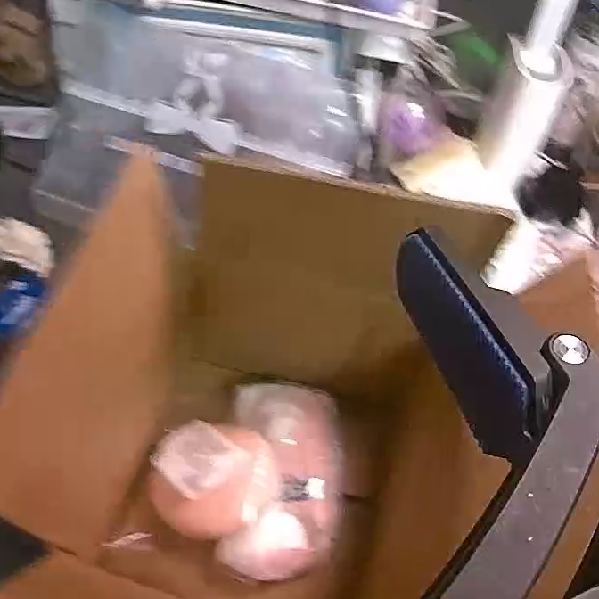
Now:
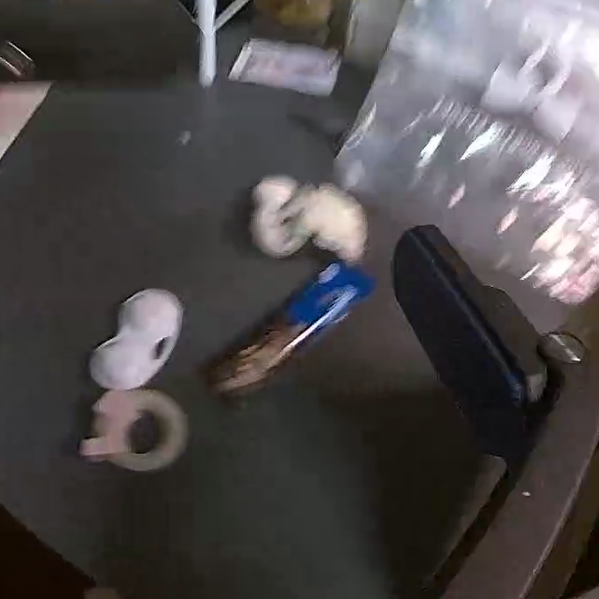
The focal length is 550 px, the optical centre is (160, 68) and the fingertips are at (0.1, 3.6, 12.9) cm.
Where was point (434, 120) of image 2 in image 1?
[107, 151]
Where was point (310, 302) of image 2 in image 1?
out of view
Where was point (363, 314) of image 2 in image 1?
[48, 313]
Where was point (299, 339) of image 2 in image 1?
out of view
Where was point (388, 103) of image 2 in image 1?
[64, 142]
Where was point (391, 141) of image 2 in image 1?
[72, 172]
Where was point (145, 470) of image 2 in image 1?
out of view
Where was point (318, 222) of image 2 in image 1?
[1, 242]
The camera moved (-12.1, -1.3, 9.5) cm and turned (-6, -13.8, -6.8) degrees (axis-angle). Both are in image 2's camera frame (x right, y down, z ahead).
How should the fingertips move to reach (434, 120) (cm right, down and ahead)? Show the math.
In image 1: (107, 151)
Lens distortion: too large to triangulate
Depth ≈ 32.3 cm
Right of the camera ≈ 17.7 cm
Down from the camera ≈ 3.4 cm
Offset = (right, down, depth) − fingertips = (17.7, 3.4, 32.3) − (0.1, 3.6, 12.9) = (17.6, -0.2, 19.4) cm
Between the fingers? no
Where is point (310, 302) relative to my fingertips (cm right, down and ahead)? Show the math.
In image 1: out of view, so can't triangulate
Depth ≈ 26.6 cm
Right of the camera ≈ 8.0 cm
Down from the camera ≈ 12.5 cm
Offset = (right, down, depth) − fingertips = (8.0, 12.5, 26.6) − (0.1, 3.6, 12.9) = (7.9, 8.9, 13.7) cm
Between the fingers? no
